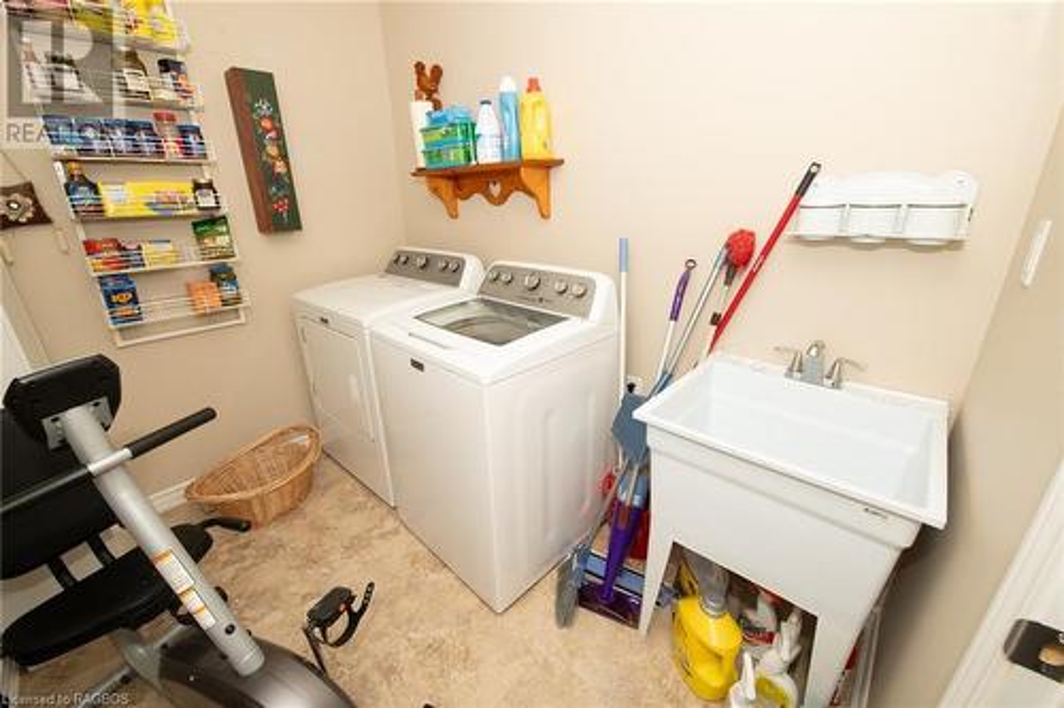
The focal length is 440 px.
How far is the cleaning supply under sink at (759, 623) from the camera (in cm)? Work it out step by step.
Opposite edges: (758, 587), (758, 651)
Real span ≈ 20.0 cm
Apparent span = 651 - 587 = 64 px
Distance from the camera = focal length * real span / apparent span = 440 * 20.0 / 64 = 137.5 cm
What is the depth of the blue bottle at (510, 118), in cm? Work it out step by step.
Opposite edges: (507, 76), (510, 160)
Real span ≈ 33.9 cm
Apparent span = sqrt((510 - 507)^2 + (160 - 76)^2) = 84 px
Distance from the camera = focal length * real span / apparent span = 440 * 33.9 / 84 = 177.6 cm
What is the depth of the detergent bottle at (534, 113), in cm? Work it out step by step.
Opposite edges: (532, 77), (537, 159)
Real span ≈ 32.6 cm
Apparent span = sqrt((537 - 532)^2 + (159 - 77)^2) = 82 px
Distance from the camera = focal length * real span / apparent span = 440 * 32.6 / 82 = 174.9 cm
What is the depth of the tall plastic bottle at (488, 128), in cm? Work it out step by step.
Opposite edges: (487, 99), (489, 163)
Real span ≈ 26.2 cm
Apparent span = sqrt((489 - 487)^2 + (163 - 99)^2) = 64 px
Distance from the camera = focal length * real span / apparent span = 440 * 26.2 / 64 = 180.1 cm
